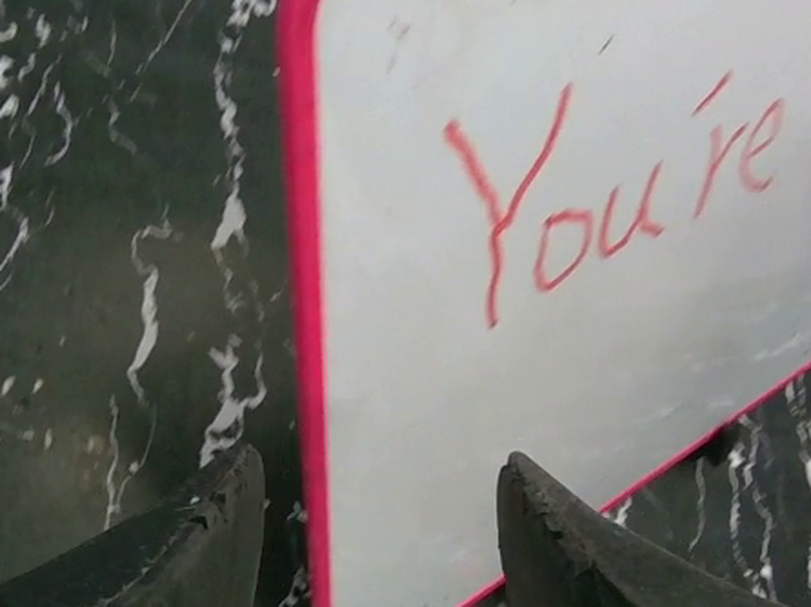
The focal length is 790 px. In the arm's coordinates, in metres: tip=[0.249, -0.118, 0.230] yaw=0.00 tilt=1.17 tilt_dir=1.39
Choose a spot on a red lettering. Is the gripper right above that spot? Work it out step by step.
Red lettering: pixel (571, 217)
Where the gripper would land: (186, 530)
Error right in the picture ≈ 0.071 m
Error up in the picture ≈ 0.080 m
Picture right, in the arm's axes = (cos(yaw), sin(yaw)) = (cos(0.00), sin(0.00)) = (1.000, 0.000)
Picture up, in the arm's axes = (-sin(yaw), cos(yaw)) = (0.000, 1.000)
Move = error right × picture right + error up × picture up = 0.071 × (1.000, 0.000) + 0.080 × (0.000, 1.000) = (0.071, 0.080) m
Target = tip + move = (0.249, -0.118) + (0.071, 0.080) = (0.320, -0.038) m
Distance to move = √(0.071² + 0.080²) = 0.107 m
Lined up (within 0.02 m)? 0.107 ≥ 0.02, so no
